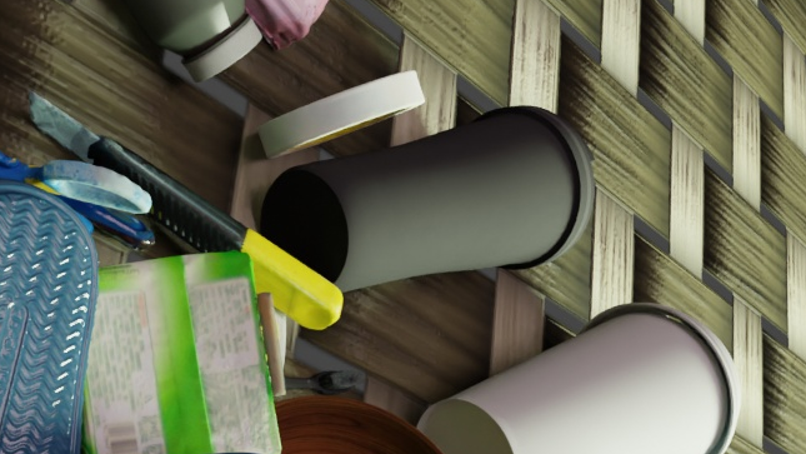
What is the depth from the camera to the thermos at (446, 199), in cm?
69.5
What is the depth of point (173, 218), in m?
0.57
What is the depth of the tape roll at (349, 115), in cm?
64.5
